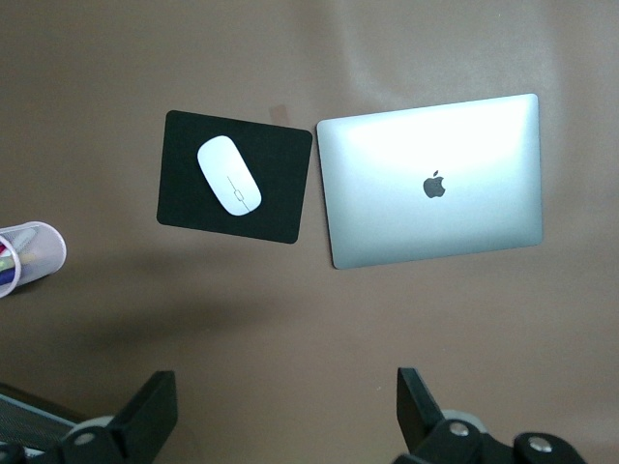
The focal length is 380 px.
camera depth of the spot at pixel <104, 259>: 22 inches.
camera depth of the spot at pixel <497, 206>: 21 inches.
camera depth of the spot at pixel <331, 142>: 20 inches.
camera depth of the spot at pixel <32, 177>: 21 inches.
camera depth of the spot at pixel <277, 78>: 20 inches.
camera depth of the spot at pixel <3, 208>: 21 inches.
